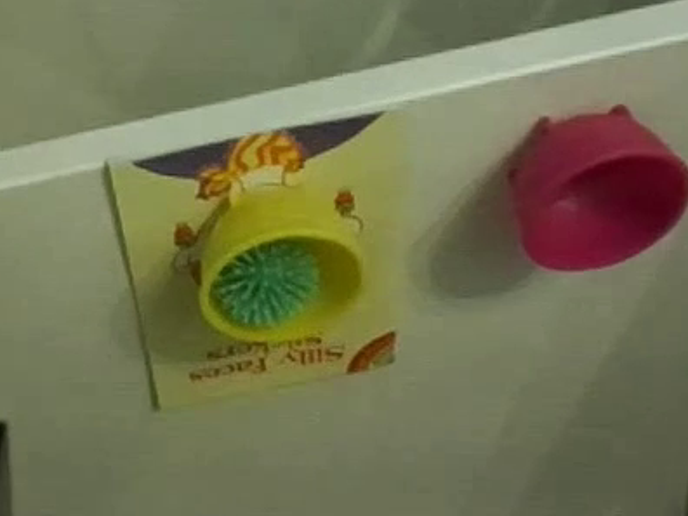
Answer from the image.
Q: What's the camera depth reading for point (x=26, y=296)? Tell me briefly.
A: 465 mm, roughly.
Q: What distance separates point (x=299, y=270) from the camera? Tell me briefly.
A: Looks like 448 mm.
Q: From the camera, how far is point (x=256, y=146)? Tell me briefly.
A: Close to 438 mm.
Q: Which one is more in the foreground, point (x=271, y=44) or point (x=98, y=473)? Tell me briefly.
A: Point (x=98, y=473), I think.
